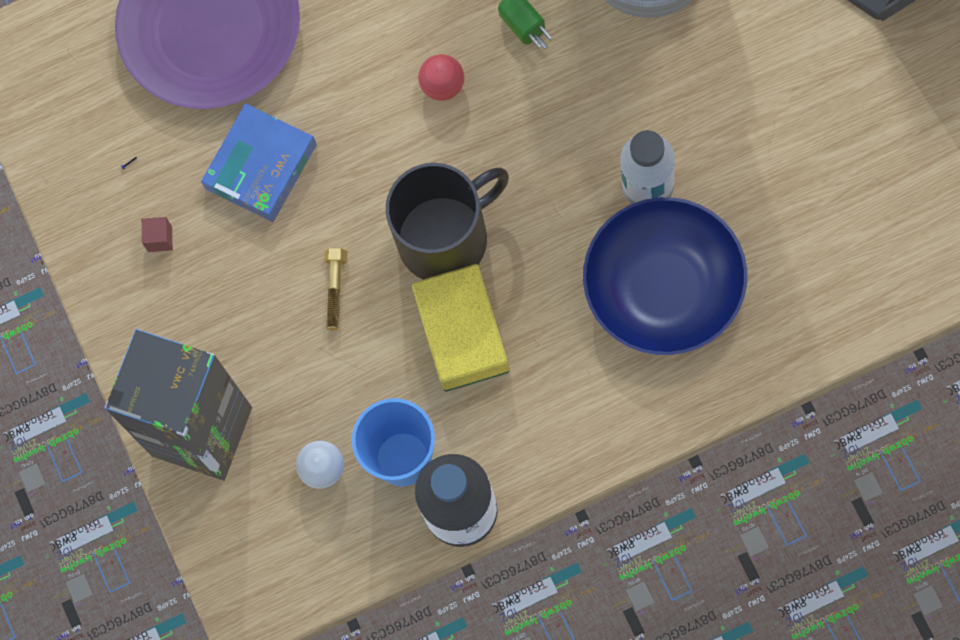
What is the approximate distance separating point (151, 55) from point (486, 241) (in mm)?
370

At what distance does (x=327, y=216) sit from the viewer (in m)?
2.291

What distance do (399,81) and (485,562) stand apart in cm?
92.2

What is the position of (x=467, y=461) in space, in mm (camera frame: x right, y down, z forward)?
(-11, 121, 2119)

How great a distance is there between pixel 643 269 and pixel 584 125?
151 millimetres

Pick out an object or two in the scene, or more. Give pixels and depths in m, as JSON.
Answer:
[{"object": "charger", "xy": [523, 21], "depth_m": 2.291}, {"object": "mug", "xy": [440, 217], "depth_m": 2.278}]

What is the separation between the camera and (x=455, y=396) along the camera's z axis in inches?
88.09

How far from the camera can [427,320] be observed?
7.273 ft

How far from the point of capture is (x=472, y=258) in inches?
88.01

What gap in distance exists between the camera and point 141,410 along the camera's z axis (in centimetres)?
205.0

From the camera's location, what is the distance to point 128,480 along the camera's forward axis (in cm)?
313.4

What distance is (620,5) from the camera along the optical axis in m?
2.303

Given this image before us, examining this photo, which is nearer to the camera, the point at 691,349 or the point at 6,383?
the point at 691,349

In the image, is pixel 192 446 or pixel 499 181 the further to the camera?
pixel 499 181

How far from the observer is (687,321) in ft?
7.334

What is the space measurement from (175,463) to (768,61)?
2.169 feet

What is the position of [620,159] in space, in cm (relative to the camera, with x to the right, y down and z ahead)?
(13.0, -14.8, 228.4)

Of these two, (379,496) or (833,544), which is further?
(833,544)
